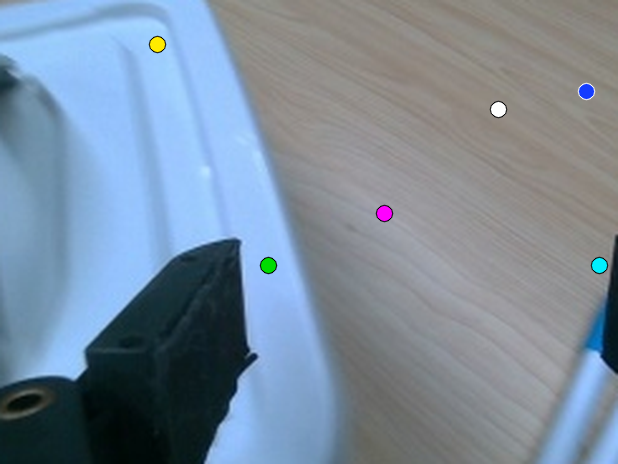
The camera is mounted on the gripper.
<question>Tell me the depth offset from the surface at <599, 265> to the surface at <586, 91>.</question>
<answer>It's 8.6 cm deeper.</answer>
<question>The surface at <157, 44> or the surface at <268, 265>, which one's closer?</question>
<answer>the surface at <268, 265></answer>
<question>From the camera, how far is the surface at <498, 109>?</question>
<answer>It's about 36.8 cm away.</answer>
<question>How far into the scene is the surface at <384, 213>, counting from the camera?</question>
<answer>Around 32.0 cm.</answer>
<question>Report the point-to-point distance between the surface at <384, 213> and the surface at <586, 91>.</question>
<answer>Approximately 18.7 cm.</answer>
